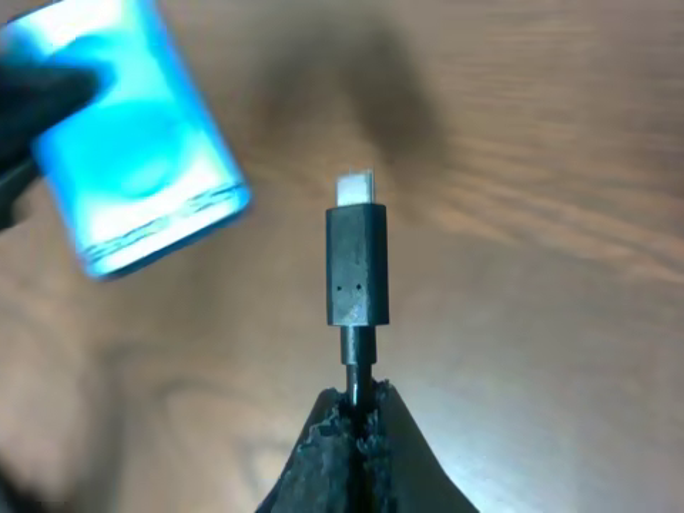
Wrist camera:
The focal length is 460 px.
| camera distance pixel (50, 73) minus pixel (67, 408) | -266 mm |
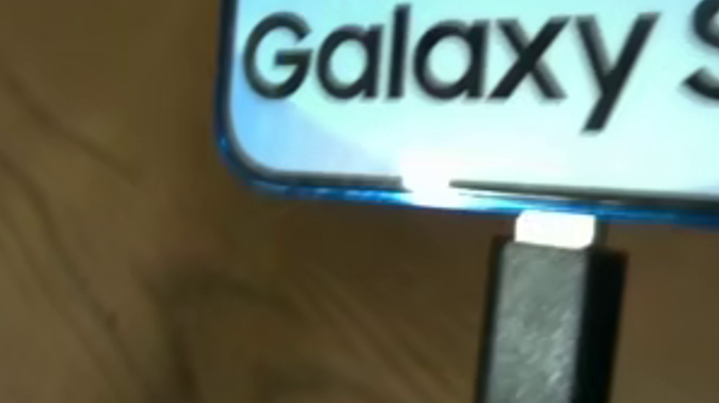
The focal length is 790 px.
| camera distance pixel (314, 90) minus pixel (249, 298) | -315 mm |
